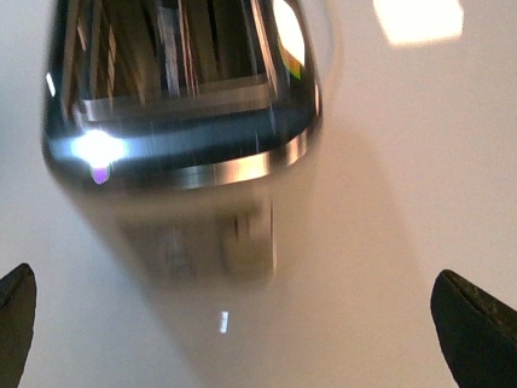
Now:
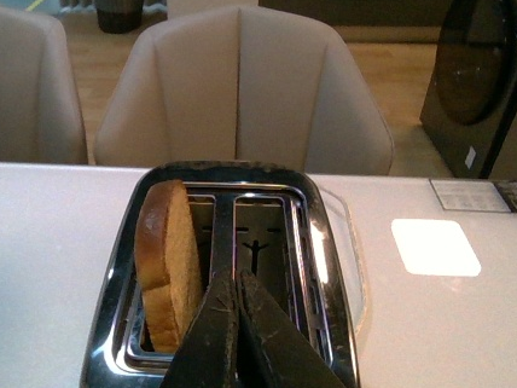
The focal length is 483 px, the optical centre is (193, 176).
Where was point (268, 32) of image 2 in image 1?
out of view
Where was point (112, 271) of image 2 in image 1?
[54, 44]
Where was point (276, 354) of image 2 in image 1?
on the gripper
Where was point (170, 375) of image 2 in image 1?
on the gripper
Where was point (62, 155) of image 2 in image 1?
out of view
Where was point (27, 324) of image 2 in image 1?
[0, 135]
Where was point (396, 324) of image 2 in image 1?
[365, 72]
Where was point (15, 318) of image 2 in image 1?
out of view
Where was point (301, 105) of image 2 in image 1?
out of view
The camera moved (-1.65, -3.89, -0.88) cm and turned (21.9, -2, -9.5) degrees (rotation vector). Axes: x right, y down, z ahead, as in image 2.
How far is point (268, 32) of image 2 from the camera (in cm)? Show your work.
Same point in image 1: out of view, so can't triangulate
Depth by eye ≈ 83.6 cm
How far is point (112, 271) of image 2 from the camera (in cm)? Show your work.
Same point in image 1: (54, 44)
Lens distortion: small
With the camera's turn undone = (54, 44) rotated by (-21.9, 2, 9.5) degrees = (84, 213)
Disparity in y = 213 − 271 = -58 px
Pixels from centre = 213 − 176 = 37 px
Depth = (focal length × move down − pixels from centre × move ahead) / disparity = (483 × (-3.89) − 37 × (-0.88)) / (-58) = (-1878.87 − (-32.56)) / (-58) = -1846.31 / (-58) = 31.8 cm
